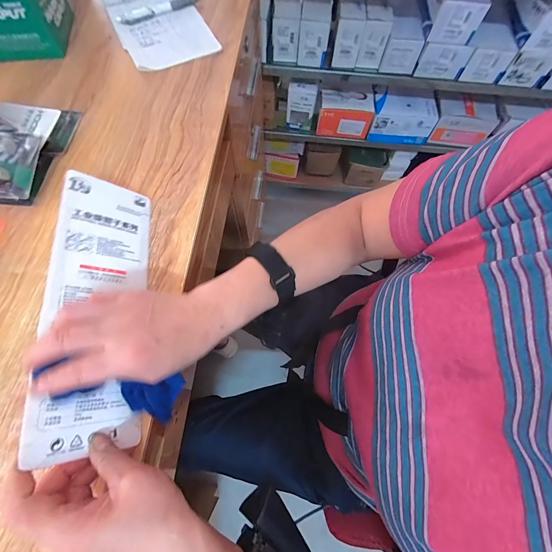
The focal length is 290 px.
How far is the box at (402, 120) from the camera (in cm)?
94.4
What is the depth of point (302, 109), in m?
0.90
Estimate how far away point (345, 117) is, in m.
0.90
